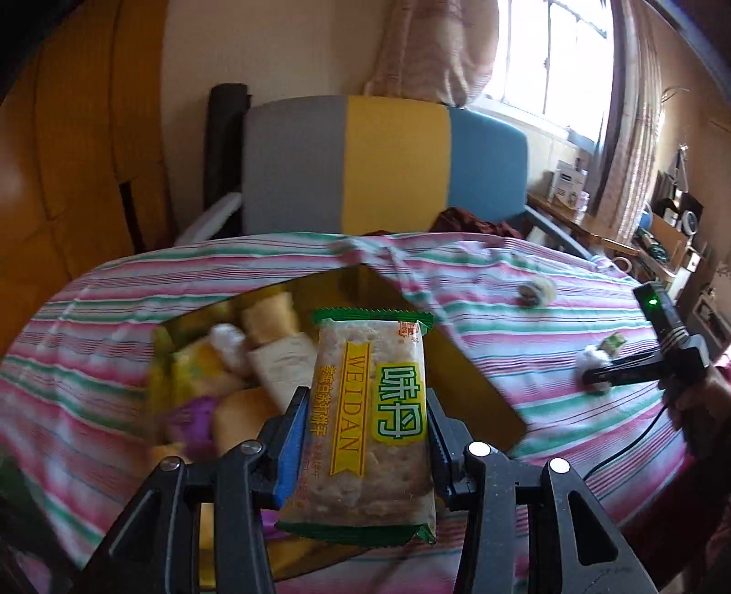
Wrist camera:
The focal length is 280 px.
> Does the camera see the cracker packet located at <370, 411> from a shorter distance than pixel <495, 293>? Write 1 for yes and 0 for no.
1
> Which one is less deep in the scene, pixel <335, 161> or pixel <479, 297>?
pixel <479, 297>
> Estimate the extra distance from the camera to pixel <269, 106> compared with pixel <590, 399>. I need it in meters. Roughly is fine.
0.50
> Looking at this photo, what's the depth of pixel <182, 257> (meters)? Roughly is fine.
0.46
> How far back from the lens is pixel <149, 263> (meters)? Roughly is fine.
0.45
